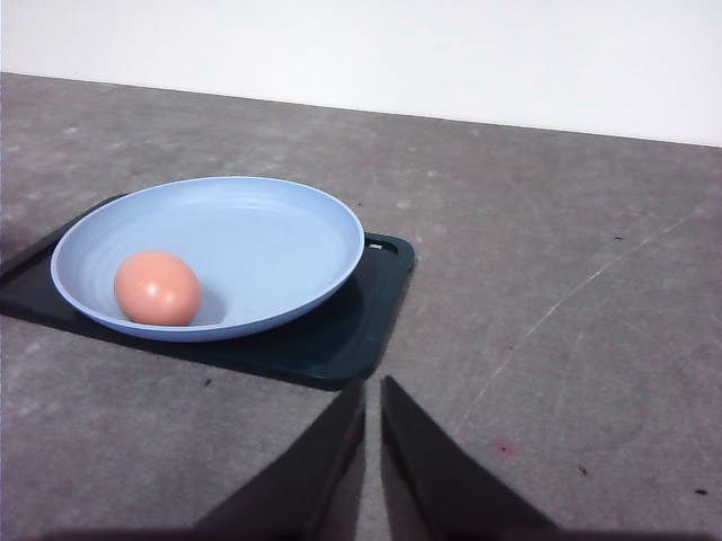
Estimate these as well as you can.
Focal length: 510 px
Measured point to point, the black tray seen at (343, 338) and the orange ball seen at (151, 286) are 0.111 m apart.
